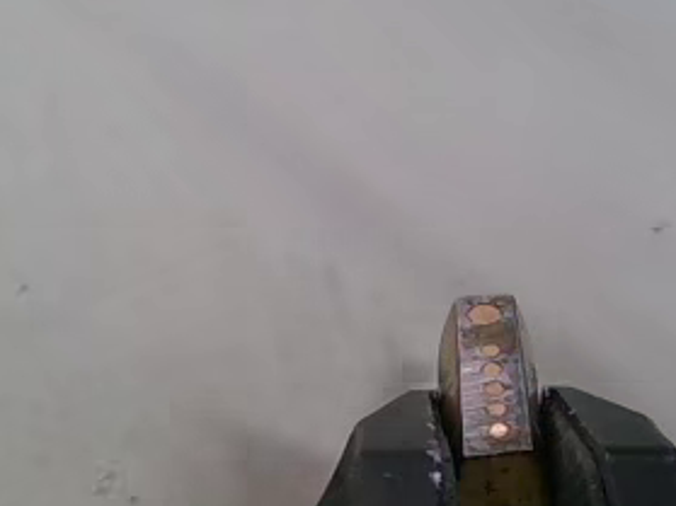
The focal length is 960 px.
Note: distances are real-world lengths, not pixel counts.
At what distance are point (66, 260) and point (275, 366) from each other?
28mm

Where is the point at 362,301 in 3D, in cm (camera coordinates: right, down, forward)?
(0.4, 0.7, 14.0)

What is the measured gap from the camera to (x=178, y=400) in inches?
4.37

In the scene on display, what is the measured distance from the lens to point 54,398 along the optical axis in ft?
0.34

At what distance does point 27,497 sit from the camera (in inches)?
3.75

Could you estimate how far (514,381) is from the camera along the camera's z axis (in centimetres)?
10.1

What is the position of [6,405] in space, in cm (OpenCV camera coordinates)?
(-3.5, 1.6, 10.1)

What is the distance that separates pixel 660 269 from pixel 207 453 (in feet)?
0.43

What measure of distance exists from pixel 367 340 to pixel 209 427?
0.104 ft

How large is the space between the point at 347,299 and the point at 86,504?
53 mm

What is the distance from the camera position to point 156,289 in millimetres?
121

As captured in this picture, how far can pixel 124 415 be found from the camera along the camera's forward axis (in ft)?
0.35

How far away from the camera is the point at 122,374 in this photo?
11.0 centimetres

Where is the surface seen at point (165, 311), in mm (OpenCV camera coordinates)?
(-21, 7, 119)

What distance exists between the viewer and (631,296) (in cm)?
19.1

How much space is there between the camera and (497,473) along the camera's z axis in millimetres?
93
